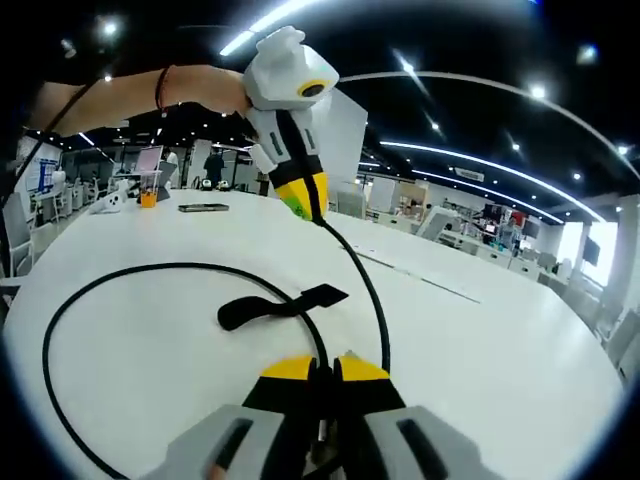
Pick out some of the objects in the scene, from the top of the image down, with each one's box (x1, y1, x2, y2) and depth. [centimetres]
- orange cup: [141, 192, 157, 208]; 50.2 cm
- office chair: [416, 206, 460, 241]; 96.2 cm
- black velcro strap: [218, 284, 348, 331]; 14.0 cm

